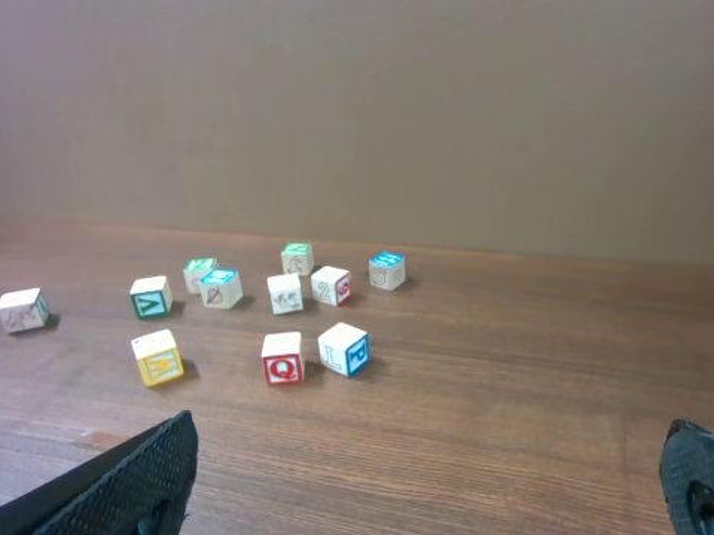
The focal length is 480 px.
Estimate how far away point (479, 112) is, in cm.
55.6
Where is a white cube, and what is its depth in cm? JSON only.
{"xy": [23, 306], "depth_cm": 45.4}
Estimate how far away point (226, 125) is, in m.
0.62
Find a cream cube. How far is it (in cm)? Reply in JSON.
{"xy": [330, 280], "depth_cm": 48.9}
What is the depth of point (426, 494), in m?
0.29
